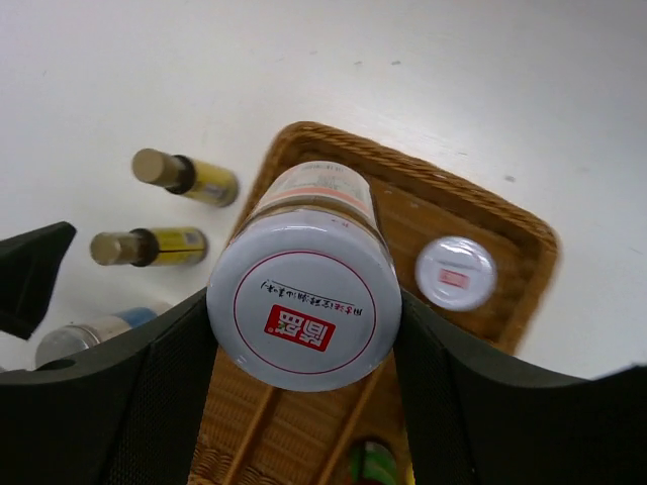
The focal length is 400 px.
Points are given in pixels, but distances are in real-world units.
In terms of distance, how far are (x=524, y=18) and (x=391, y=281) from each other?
1.412ft

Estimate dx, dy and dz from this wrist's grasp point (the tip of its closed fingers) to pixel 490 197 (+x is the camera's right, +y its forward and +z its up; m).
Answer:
(0.161, 0.216, 0.064)

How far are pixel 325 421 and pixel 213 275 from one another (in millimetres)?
372

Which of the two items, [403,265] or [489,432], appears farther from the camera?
[403,265]

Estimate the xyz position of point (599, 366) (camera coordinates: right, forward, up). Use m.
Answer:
(0.287, 0.407, -0.123)

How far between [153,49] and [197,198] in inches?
8.79

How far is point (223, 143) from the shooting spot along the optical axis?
1.525 ft

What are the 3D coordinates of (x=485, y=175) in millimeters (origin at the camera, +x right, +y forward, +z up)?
(173, 421, 78)

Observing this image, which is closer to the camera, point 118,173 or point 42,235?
point 42,235

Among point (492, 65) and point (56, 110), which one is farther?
point (56, 110)

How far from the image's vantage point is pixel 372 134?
1.441 ft

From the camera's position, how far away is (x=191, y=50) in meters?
0.469

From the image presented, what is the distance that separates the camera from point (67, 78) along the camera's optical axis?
1.623ft

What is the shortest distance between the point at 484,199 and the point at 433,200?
61 millimetres

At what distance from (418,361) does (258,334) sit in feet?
0.168

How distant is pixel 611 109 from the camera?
0.401 m

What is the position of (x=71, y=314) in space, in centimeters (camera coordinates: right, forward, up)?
(-32.1, 49.9, -8.4)

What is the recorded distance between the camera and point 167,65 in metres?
0.474

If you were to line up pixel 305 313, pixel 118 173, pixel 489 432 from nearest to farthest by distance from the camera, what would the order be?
pixel 489 432
pixel 305 313
pixel 118 173

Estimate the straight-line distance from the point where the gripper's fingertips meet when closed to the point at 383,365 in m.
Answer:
0.306

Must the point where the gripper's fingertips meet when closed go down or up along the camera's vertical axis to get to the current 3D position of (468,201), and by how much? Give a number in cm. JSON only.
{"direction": "up", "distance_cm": 6.1}

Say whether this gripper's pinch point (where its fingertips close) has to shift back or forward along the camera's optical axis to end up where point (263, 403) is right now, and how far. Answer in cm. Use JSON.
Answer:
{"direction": "forward", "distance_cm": 25.0}

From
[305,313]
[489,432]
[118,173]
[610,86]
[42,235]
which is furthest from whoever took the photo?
[118,173]

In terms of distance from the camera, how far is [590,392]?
4.2 centimetres

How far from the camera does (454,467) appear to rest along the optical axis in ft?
0.261

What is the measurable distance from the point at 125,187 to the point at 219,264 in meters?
0.427

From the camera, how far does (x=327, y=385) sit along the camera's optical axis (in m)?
0.134
